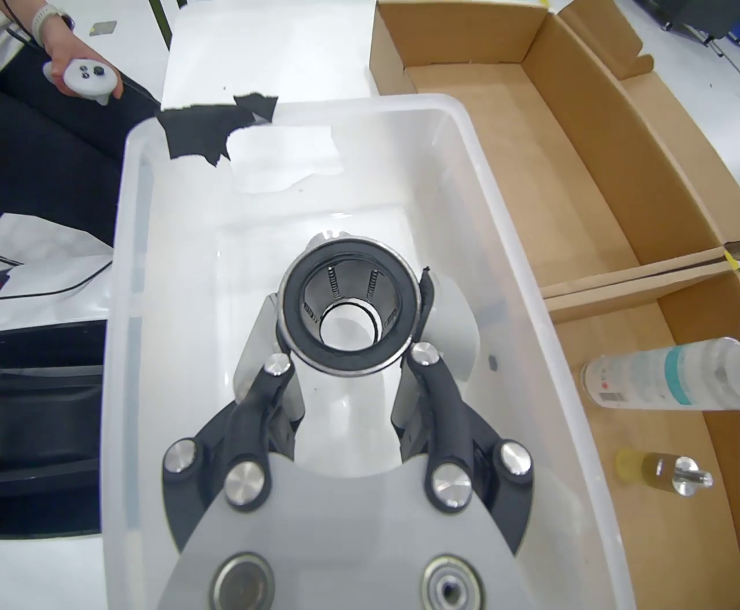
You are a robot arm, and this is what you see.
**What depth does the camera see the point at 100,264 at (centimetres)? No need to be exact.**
Its depth is about 48 centimetres.

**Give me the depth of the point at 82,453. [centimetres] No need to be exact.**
About 44 centimetres.

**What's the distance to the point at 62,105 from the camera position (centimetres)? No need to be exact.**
Depth: 39 centimetres.

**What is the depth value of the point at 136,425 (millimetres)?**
Its depth is about 115 millimetres.

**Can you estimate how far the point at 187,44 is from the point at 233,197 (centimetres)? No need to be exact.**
It's about 28 centimetres.

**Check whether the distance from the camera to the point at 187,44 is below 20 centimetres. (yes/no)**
No.

